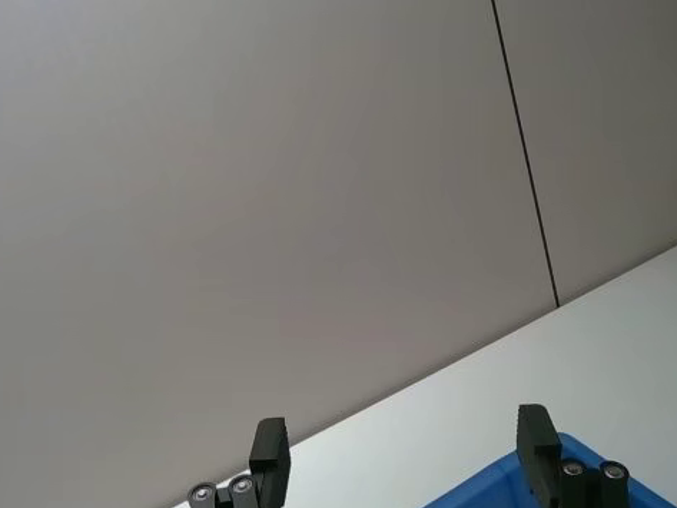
Query: What's the z-distance of point [106, 440] from the camera, in centimeters? No need to be exact. Digits only.
Result: 53
Query: What's the z-distance of point [347, 359] from the camera, in centimeters? No need to be exact. Digits only.
Result: 60
Query: What's the z-distance of point [76, 404] from the camera, in centimeters? No need to be exact. Digits only.
Result: 51
